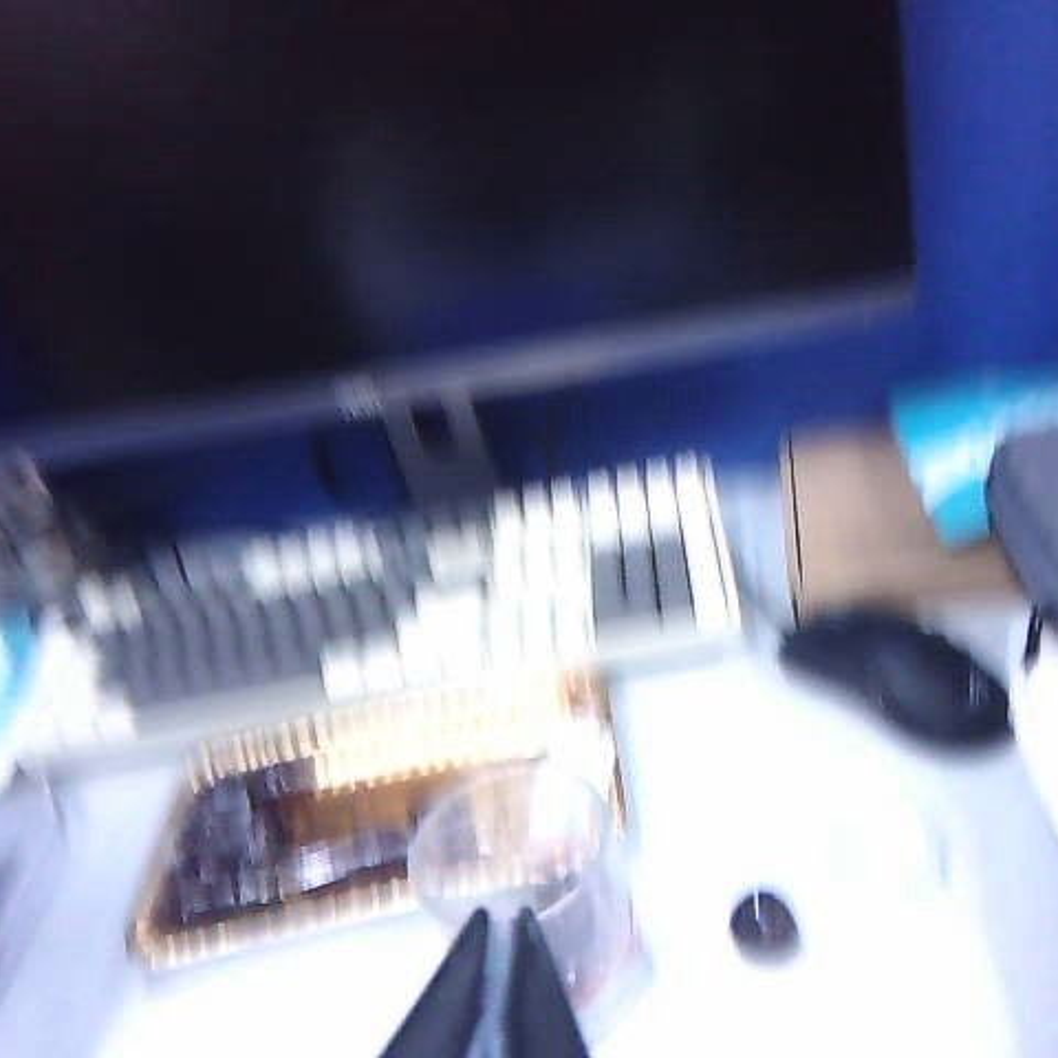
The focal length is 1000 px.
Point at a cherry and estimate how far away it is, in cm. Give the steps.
Pixel: (765, 922)
Endpoints: (763, 889), (763, 962)
Apparent span = 962 - 889 = 73 px
Actual span ~ 3.1 cm
Distance = focal length * actual span / apparent span = 1000 * 3.1 / 73 = 42.5 cm
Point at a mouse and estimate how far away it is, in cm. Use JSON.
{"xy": [902, 673], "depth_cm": 49.3}
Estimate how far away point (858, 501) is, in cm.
63.6
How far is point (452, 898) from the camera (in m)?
0.385
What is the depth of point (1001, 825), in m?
0.444
